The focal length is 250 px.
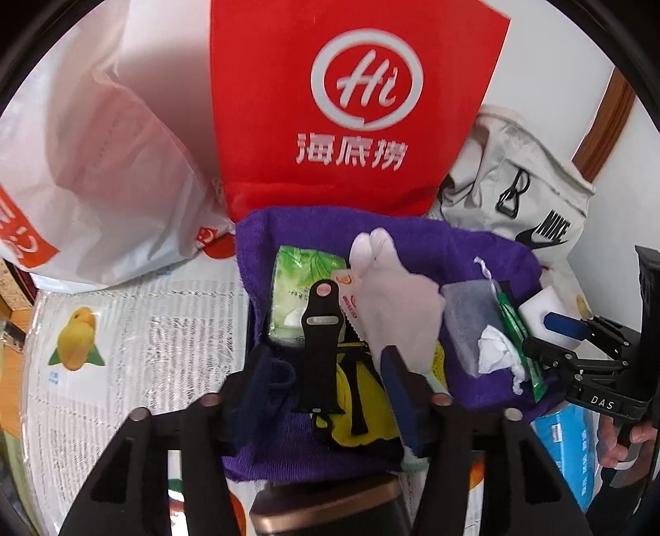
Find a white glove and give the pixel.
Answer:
(396, 297)

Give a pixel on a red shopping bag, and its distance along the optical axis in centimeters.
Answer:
(351,103), 15.3 centimeters

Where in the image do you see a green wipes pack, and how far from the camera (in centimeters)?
(301,289), 18.3 centimeters

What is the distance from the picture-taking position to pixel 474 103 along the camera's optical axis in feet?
0.499

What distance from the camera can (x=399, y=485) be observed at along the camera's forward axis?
0.098 meters

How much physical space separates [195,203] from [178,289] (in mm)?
80

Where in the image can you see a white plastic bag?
(95, 165)

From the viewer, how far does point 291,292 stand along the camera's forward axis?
7.08 inches

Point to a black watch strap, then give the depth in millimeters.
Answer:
[320, 342], 158 millimeters

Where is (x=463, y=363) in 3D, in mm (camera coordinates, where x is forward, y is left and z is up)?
(187, -117, -66)

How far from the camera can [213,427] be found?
66 mm

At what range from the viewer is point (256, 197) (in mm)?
222

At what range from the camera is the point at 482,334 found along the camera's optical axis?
0.194 meters

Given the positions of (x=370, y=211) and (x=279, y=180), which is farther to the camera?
(x=370, y=211)

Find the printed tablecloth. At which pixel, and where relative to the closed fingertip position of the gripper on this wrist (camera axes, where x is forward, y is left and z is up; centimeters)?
[124, 330], offset (3.6, 17.5, -0.4)

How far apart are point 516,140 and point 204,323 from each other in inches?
14.64

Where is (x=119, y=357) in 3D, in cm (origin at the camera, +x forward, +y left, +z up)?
(15.4, 17.3, -6.0)

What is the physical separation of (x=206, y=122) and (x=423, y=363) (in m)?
0.264

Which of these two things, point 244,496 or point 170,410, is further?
point 170,410

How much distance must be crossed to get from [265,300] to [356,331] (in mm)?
67

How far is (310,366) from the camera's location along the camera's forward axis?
15.0cm

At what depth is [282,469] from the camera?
11.4 centimetres

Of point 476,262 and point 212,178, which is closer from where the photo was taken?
point 212,178
